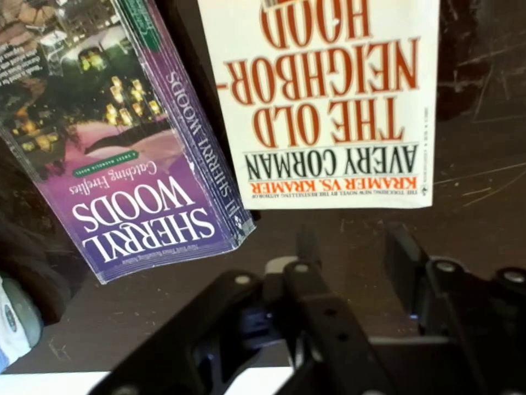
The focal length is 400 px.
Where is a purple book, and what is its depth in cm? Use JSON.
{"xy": [130, 164], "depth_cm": 23.3}
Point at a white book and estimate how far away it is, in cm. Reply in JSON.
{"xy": [329, 109], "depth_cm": 20.3}
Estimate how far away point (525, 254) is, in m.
0.23
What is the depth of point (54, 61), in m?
0.21
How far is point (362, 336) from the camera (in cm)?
9.0
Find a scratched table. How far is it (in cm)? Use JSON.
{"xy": [524, 230], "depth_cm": 22.7}
